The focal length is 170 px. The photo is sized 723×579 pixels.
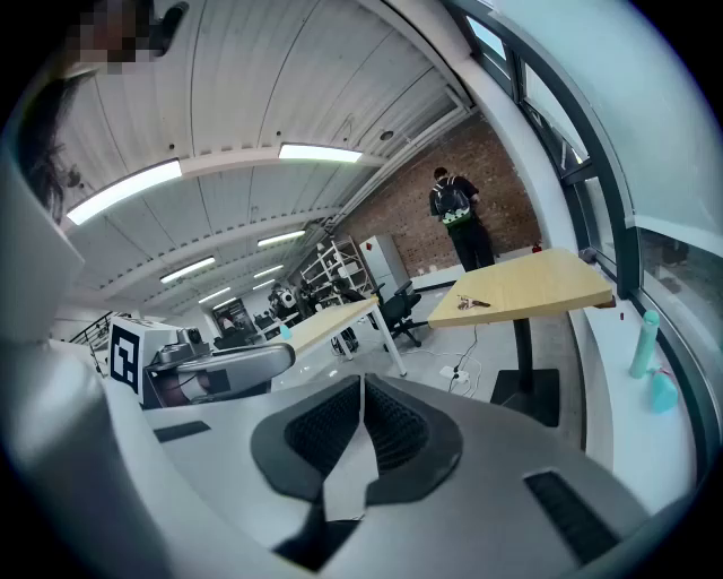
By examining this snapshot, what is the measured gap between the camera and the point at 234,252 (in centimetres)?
383.2

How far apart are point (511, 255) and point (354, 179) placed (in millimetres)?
3402

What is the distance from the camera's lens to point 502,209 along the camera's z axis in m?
2.091

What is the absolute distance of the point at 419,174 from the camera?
2.772m

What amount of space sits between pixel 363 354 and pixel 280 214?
3.362 metres

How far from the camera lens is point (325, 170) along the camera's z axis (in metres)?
2.680

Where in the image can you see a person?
(454, 216)

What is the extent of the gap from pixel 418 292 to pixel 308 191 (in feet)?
10.436

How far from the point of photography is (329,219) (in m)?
4.491

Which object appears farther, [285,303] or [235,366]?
[285,303]

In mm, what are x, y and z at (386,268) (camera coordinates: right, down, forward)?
(497, -427, 3449)

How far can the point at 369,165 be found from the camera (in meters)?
2.769

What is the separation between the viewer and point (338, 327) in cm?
114.2

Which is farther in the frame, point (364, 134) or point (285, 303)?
point (285, 303)

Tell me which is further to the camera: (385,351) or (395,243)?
(395,243)

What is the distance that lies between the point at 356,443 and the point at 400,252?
11.493 feet

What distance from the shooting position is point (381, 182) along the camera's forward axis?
324.2 centimetres

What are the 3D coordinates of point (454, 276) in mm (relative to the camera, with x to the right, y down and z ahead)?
(1780, -253, 3078)
